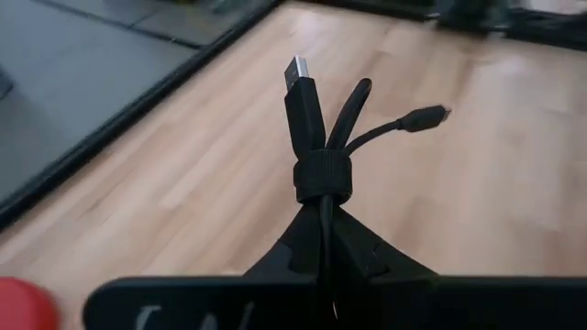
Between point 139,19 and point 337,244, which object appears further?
point 139,19

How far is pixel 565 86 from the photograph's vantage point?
0.42m

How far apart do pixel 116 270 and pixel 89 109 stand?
197.8 cm

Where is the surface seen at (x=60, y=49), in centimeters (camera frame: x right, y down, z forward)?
(-187.3, -93.5, 232.9)

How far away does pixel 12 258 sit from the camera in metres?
0.31

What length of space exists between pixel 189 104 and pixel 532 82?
19.99 inches

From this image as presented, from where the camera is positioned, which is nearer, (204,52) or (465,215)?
(465,215)

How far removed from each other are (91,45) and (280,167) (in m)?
2.76

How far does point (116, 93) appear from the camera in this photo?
1.94 metres

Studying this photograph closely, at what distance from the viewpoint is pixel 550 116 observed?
38.3 centimetres

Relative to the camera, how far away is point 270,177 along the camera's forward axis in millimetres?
353

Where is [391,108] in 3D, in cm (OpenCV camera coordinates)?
(13.3, -8.2, 41.3)

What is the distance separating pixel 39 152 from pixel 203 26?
1535mm

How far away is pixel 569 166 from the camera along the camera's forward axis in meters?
0.33

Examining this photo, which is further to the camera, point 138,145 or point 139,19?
point 139,19

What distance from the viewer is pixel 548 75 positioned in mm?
434

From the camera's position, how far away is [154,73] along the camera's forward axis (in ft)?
6.76
